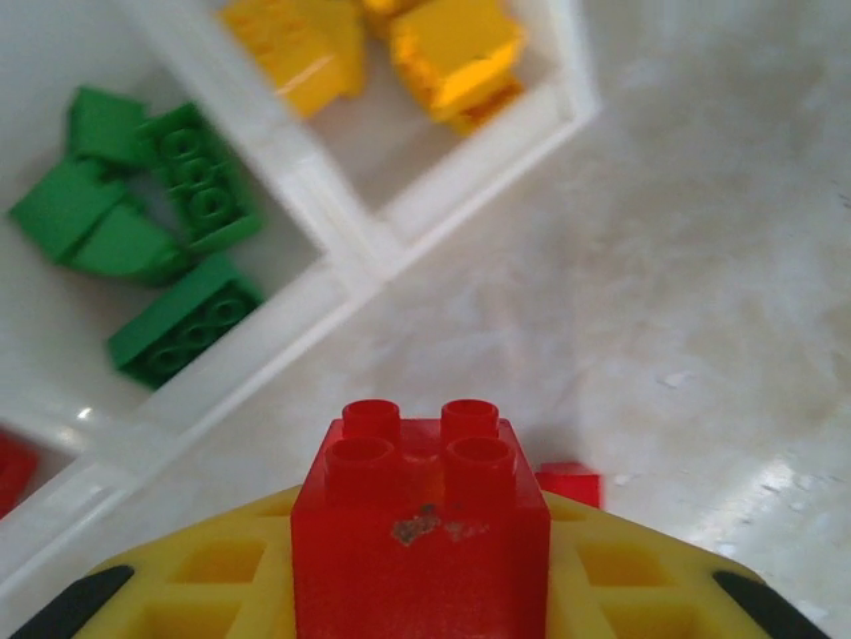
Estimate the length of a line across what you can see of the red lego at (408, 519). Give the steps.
Physical size ≈ 3.3 cm
Opposite edges: (291, 519), (549, 519)
Apparent size = 549 − 291 = 258 px
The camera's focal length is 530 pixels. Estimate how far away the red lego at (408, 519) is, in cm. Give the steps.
Distance = focal length × physical size ÷ apparent size = 530 × 3.3 ÷ 258 = 6.8 cm
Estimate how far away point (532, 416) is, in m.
0.242
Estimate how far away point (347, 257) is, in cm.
20.5
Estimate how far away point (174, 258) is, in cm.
22.7
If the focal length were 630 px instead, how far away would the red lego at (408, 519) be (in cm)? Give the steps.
Distance = focal length × physical size ÷ apparent size = 630 × 3.3 ÷ 258 = 8.1 cm
